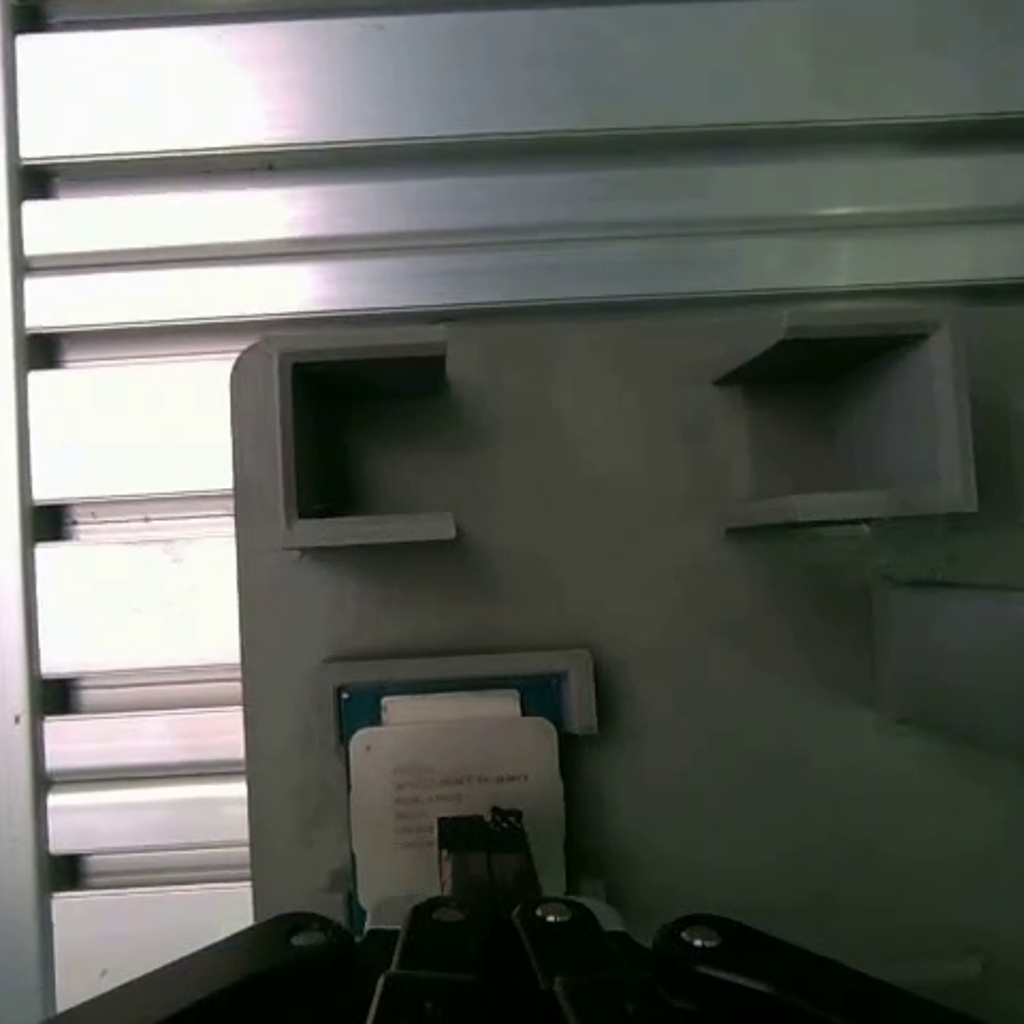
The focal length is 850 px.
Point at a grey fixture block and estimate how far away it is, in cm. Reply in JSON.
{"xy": [1005, 670], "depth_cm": 15.0}
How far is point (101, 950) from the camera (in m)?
0.191
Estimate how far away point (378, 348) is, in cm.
15.1
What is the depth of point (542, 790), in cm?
17.1
